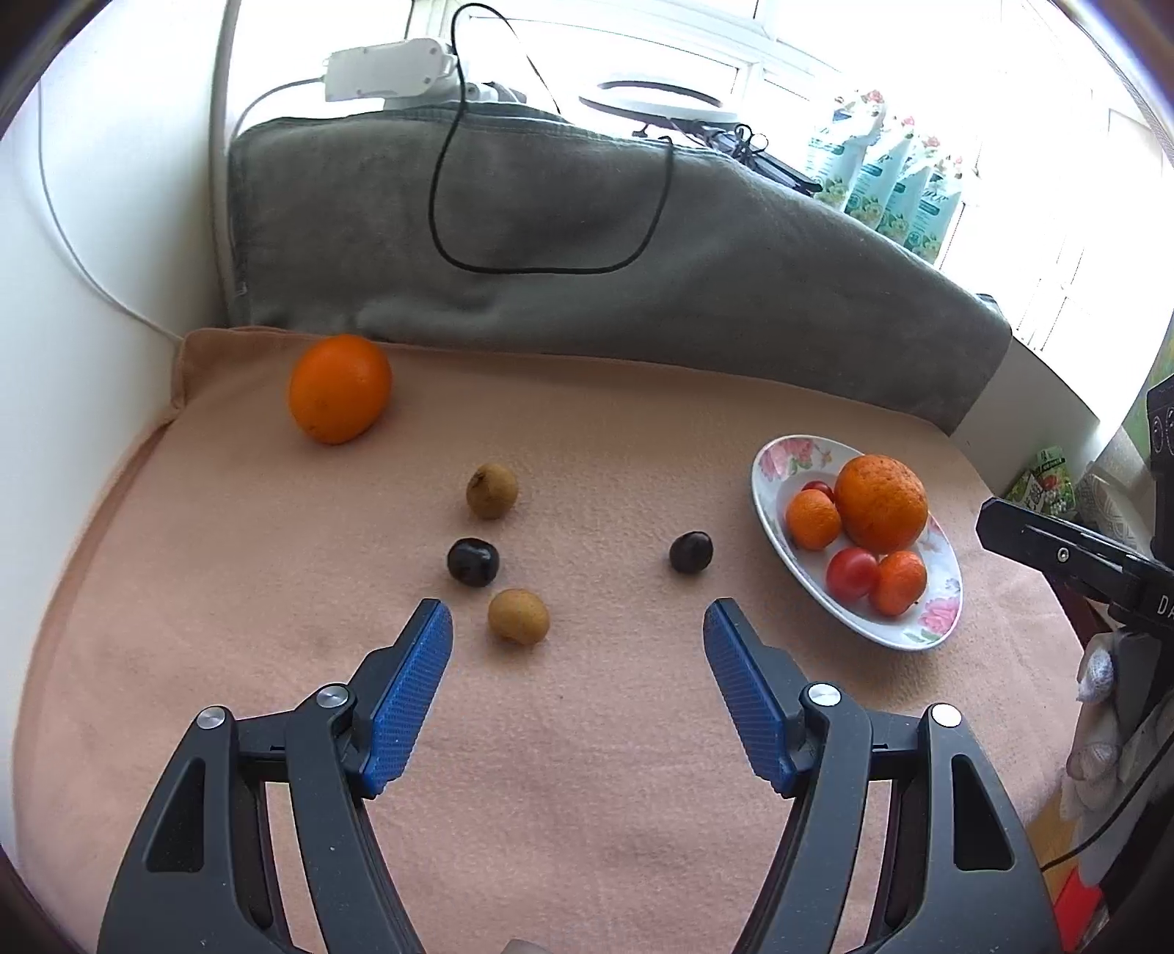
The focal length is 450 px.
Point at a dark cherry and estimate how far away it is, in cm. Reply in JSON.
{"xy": [474, 562], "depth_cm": 20.0}
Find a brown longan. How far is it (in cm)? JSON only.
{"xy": [492, 490], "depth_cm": 22.6}
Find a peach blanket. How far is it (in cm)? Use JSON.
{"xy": [588, 771], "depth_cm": 15.1}
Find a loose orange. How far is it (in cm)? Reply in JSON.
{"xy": [340, 398], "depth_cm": 23.5}
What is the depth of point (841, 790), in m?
0.048
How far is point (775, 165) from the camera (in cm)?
31.5
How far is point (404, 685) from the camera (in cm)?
8.0
